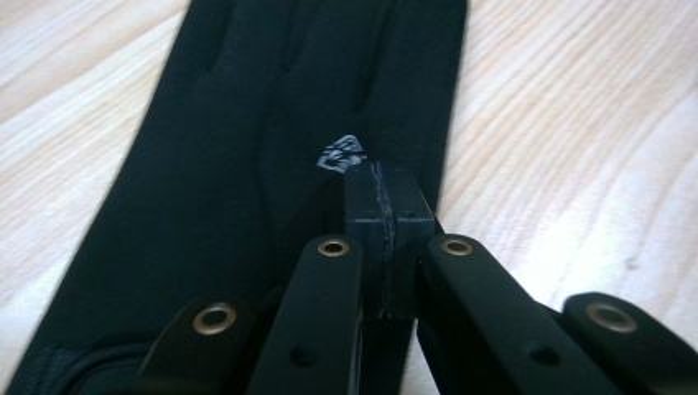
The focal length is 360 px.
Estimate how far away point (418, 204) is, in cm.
8.7
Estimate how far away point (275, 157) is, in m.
0.108
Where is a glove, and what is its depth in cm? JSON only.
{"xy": [247, 148], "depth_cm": 10.9}
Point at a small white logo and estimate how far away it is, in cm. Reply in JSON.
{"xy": [343, 153], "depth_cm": 11.0}
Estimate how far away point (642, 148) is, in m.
0.122
